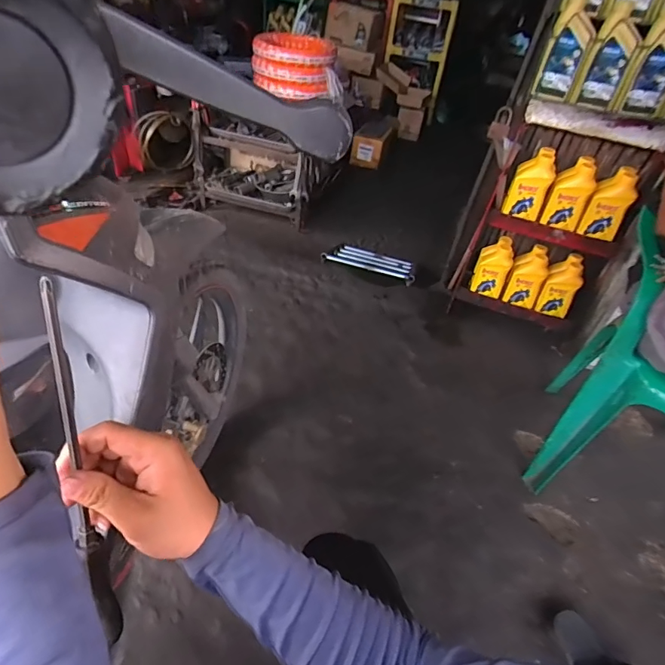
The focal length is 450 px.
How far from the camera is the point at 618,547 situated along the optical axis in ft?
3.556

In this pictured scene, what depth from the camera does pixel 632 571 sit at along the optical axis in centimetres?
104.1

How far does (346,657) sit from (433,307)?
4.662ft

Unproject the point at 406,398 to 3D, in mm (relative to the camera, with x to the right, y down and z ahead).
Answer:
(219, 195, 1325)

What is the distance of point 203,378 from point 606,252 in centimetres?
123.7

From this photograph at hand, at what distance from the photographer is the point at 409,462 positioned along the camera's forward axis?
3.910 ft

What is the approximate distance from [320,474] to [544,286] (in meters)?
0.971

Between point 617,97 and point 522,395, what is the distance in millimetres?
973

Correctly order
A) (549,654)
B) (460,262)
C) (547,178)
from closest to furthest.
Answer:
(549,654)
(547,178)
(460,262)

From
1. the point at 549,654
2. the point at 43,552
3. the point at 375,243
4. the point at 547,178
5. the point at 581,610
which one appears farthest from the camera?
the point at 375,243

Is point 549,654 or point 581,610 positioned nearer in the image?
point 549,654

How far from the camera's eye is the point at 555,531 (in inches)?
43.44

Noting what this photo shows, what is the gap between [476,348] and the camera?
1.670 m

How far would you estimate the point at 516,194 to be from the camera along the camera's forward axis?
136.0cm

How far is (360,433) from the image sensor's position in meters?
1.238

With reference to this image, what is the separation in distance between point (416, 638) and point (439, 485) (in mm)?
783

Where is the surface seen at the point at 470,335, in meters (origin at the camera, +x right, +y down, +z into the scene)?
(0.507, 0.012, 1.643)

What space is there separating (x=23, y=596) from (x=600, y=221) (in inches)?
59.84

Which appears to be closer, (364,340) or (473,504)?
(473,504)

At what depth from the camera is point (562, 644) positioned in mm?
879

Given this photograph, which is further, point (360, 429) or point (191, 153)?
point (191, 153)

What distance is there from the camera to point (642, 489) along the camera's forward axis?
4.106ft

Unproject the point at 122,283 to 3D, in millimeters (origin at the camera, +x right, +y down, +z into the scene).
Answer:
(-150, -35, 317)
